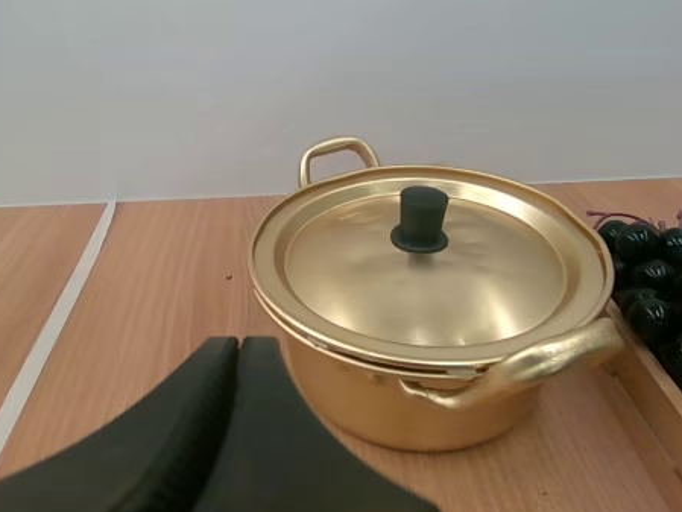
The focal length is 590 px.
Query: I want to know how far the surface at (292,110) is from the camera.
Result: 45.5 centimeters
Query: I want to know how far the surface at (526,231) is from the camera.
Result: 31.0 centimeters
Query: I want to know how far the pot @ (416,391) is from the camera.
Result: 23.5 centimeters
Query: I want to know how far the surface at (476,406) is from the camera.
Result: 22.8 centimeters
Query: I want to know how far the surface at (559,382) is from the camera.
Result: 31.9 centimeters
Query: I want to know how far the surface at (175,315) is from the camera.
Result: 36.3 centimeters
